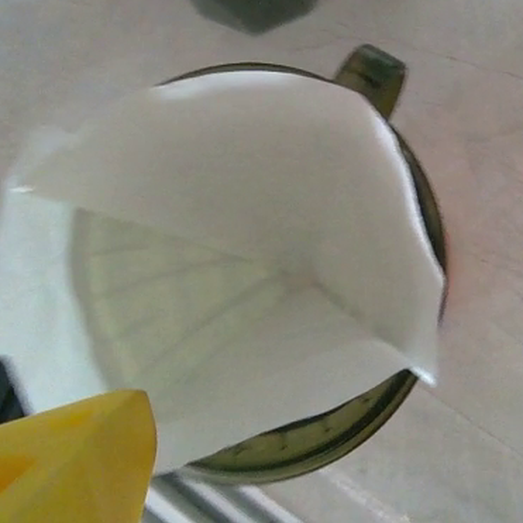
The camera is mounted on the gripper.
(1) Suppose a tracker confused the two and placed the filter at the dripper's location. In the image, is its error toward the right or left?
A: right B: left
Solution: A
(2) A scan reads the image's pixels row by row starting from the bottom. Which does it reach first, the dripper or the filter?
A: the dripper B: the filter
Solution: B
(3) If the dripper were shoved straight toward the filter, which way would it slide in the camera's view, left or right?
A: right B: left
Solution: B
